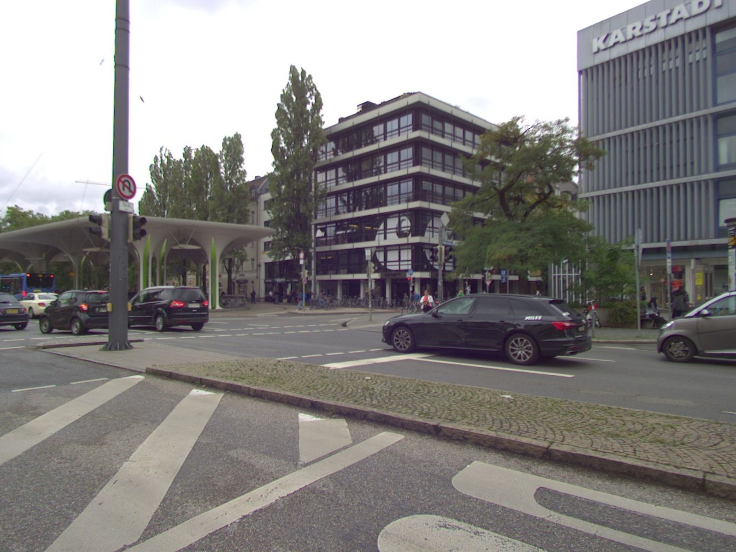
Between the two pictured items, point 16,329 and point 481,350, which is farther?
point 16,329

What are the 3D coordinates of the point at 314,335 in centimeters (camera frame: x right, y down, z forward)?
(-199, 211, 1724)

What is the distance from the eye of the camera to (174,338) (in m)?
15.0

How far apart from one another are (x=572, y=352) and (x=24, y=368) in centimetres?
1035

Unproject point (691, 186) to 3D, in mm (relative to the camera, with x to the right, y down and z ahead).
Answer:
(20570, -5546, 32390)

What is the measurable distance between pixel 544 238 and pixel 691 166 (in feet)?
64.0

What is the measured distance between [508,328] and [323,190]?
4782cm

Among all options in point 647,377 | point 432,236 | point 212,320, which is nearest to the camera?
point 647,377

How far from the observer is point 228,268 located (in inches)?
2759

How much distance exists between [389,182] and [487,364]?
4487 centimetres

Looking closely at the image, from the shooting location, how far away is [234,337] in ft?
51.9

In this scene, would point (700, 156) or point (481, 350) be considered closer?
point (481, 350)

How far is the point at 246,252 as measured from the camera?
248ft

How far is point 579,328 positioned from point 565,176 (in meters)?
12.0

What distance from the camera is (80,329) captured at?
15.1m

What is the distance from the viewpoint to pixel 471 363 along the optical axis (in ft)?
33.0

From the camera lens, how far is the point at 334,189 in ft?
191

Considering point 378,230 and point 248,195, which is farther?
point 248,195

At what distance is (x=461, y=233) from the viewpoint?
2575 cm

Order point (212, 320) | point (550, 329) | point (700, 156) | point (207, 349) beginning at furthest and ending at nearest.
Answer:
point (700, 156) > point (212, 320) > point (207, 349) > point (550, 329)

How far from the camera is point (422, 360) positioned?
10.3m

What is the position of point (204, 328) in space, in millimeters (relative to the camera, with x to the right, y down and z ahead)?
(-6414, 2013, 18104)

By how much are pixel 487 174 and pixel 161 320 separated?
50.3 ft
